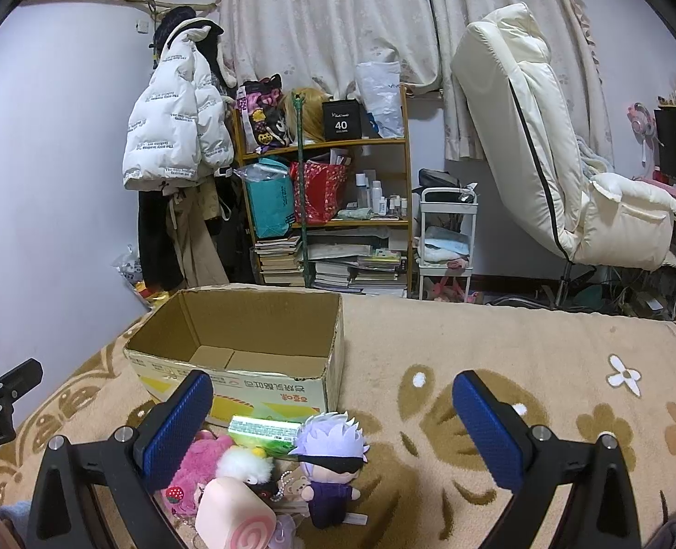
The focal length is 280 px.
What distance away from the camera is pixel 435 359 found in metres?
0.384

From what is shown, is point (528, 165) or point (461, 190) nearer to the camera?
point (528, 165)

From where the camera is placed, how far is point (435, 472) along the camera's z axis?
0.225 metres

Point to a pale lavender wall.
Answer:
(57, 169)

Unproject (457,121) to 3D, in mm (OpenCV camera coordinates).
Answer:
(492, -641, 984)

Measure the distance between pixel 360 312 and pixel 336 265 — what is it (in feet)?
2.389

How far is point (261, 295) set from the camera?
36.3 centimetres

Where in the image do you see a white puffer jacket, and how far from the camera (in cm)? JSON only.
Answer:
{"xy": [173, 128], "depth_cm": 77.5}

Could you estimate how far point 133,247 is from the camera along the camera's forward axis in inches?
44.25

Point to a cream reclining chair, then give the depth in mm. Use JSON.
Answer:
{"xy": [547, 155], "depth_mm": 527}

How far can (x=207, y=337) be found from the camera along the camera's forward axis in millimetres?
412

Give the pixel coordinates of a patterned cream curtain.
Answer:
(334, 35)

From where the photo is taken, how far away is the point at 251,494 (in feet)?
0.583

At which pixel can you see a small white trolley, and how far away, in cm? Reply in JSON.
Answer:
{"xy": [447, 243], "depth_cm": 99.9}

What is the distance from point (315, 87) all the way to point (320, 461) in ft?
4.465

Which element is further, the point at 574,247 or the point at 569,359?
the point at 574,247

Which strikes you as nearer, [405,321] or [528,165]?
[405,321]

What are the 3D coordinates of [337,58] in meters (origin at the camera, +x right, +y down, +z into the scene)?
(0.002, -0.928, 0.965)

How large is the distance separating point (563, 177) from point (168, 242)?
141.0cm

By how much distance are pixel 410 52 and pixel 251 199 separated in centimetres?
94.2

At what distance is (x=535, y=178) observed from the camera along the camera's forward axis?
587 mm

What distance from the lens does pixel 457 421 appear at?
0.281 meters
